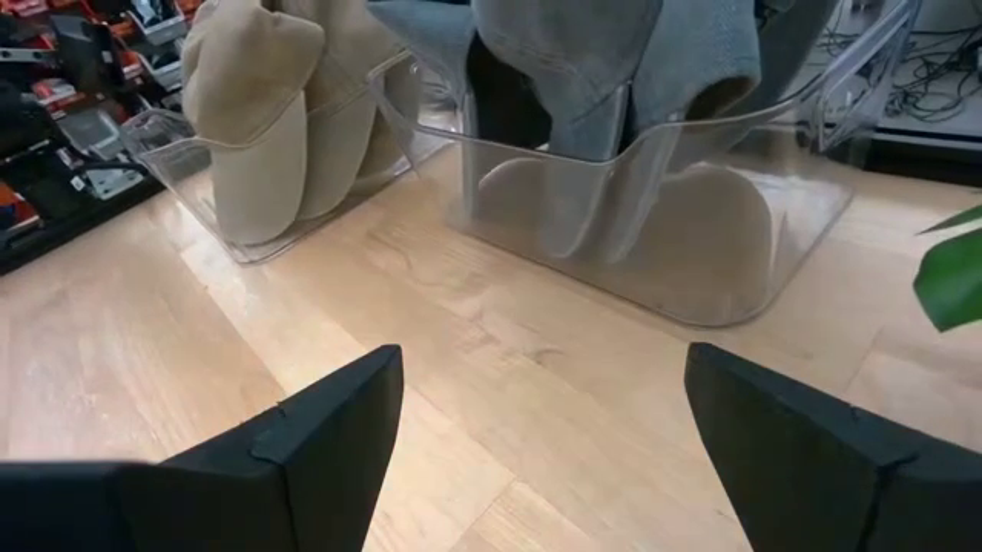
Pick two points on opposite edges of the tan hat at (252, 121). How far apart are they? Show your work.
Actual size ≈ 9.0 cm
Edges: (186, 113), (307, 129)
Size in pixels = sqrt((307 - 186)^2 + (129 - 113)^2) = 122 px
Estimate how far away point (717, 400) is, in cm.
9.3
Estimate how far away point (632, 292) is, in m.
0.25
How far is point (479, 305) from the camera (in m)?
0.28
